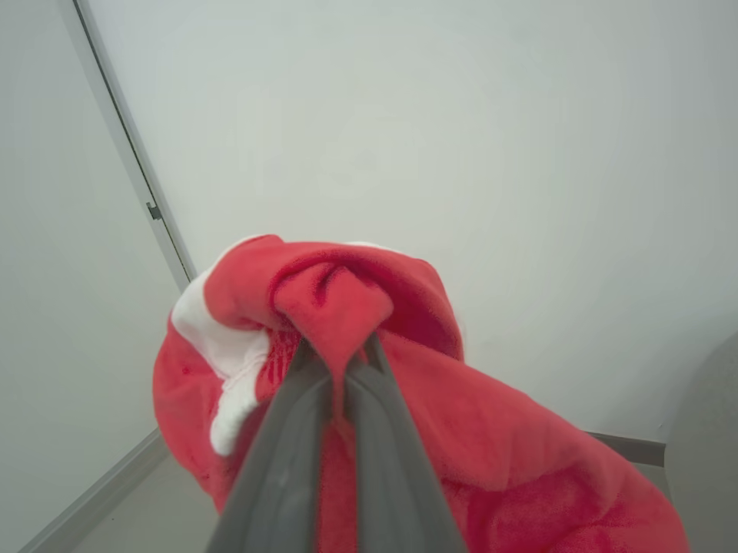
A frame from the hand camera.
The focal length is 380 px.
Relative to the camera, the surface at column 134, row 91 sits at a depth of twenty-eight inches.
The surface at column 459, row 46 appears at a camera distance of eighteen inches.
The distance separating the surface at column 134, row 91 and the surface at column 319, row 228 is roughly eighteen inches.
